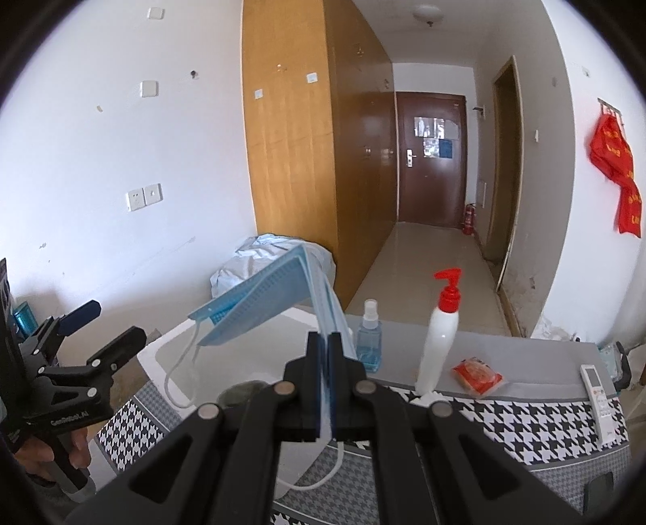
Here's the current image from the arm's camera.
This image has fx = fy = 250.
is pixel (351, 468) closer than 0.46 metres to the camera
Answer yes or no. Yes.
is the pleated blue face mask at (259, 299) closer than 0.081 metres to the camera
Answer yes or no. No.
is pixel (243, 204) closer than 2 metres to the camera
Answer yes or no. Yes.
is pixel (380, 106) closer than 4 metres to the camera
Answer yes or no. Yes.
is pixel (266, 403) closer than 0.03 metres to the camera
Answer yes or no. No.
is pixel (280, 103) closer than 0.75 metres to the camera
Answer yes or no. No.
